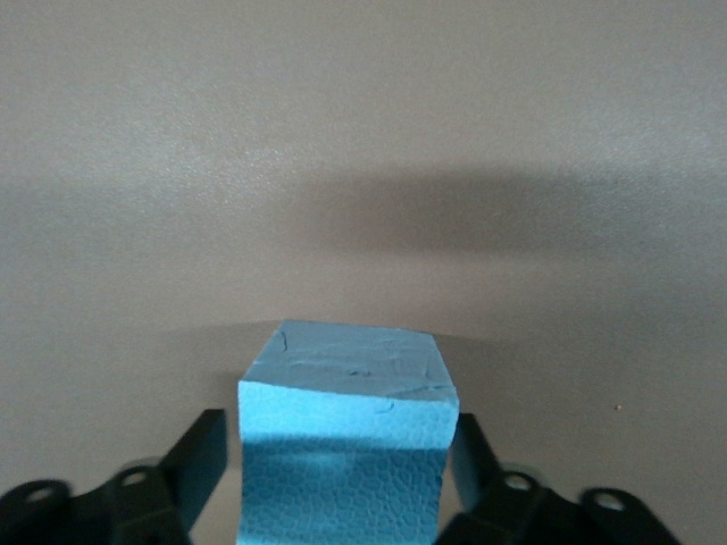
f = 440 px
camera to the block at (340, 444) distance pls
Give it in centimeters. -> 11.5 centimeters.
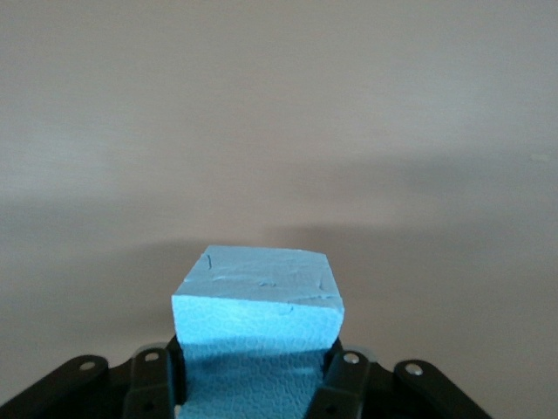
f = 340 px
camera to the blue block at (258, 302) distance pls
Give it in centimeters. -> 11.7 centimeters.
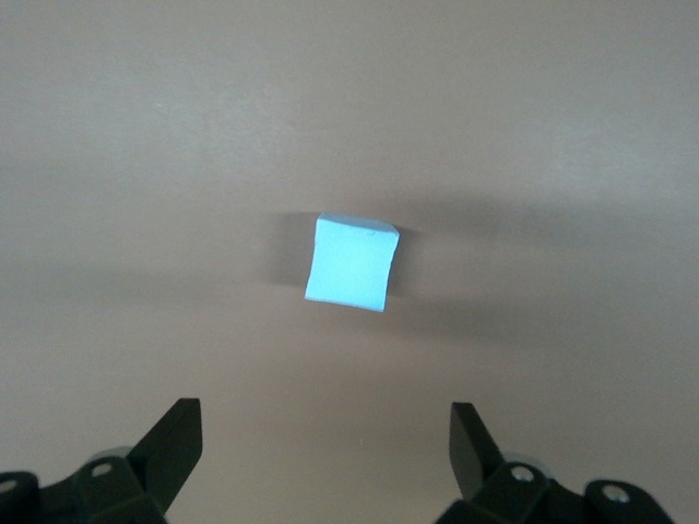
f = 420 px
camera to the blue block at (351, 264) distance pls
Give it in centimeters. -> 30.2 centimeters.
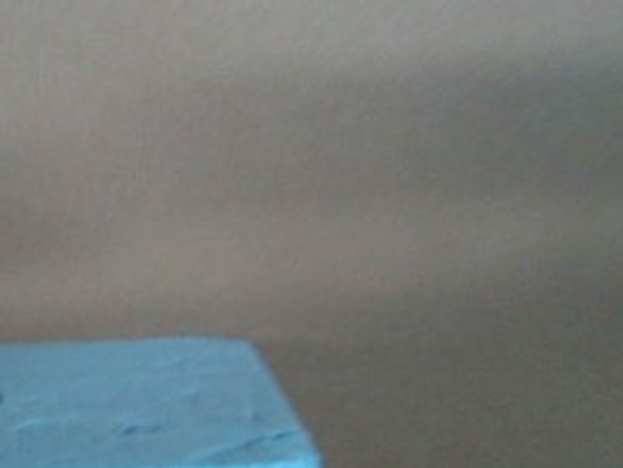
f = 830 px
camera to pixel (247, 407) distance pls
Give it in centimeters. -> 14.9 centimeters.
